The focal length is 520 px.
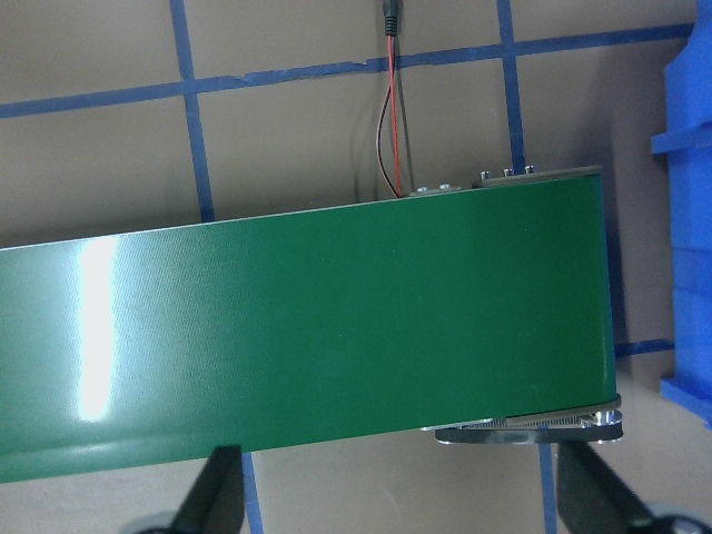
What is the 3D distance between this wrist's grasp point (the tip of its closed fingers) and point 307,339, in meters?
0.17

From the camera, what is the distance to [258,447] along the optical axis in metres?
0.33

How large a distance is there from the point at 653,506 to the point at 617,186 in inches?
10.46

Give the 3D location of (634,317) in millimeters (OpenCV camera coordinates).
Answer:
(218, 40, 407)

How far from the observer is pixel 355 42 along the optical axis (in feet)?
1.24

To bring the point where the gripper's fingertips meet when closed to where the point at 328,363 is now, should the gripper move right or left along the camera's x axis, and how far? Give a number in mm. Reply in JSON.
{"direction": "left", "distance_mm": 31}

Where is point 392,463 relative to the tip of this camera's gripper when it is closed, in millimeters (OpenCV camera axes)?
(15, 99, 253)

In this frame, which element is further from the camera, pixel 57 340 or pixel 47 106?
pixel 47 106

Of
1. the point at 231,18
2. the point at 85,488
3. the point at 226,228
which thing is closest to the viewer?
the point at 226,228

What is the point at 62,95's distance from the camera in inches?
14.77

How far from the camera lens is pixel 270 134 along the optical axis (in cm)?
38.3

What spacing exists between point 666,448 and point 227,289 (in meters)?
0.37

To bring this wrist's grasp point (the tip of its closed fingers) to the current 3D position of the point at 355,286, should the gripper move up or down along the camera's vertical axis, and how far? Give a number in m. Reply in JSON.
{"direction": "up", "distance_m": 0.045}

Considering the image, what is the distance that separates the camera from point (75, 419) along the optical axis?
0.33m

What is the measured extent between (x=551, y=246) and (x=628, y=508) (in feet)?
0.77

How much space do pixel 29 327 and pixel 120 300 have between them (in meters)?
0.06

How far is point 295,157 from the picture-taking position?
385 millimetres

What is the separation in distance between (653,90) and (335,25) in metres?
0.24

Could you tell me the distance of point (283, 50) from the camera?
0.38 meters

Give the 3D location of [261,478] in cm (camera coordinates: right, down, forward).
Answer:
(-7.7, 16.8, 41.1)

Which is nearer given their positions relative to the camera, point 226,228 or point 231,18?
point 226,228

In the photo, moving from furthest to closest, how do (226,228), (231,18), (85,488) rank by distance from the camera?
(85,488)
(231,18)
(226,228)

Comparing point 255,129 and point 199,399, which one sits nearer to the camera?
point 199,399

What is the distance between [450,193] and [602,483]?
22.3cm

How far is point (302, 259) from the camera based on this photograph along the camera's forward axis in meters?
0.32

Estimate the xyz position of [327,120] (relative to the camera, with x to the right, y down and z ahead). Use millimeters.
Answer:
(-23, -108, 384)

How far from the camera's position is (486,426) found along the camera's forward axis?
0.35m
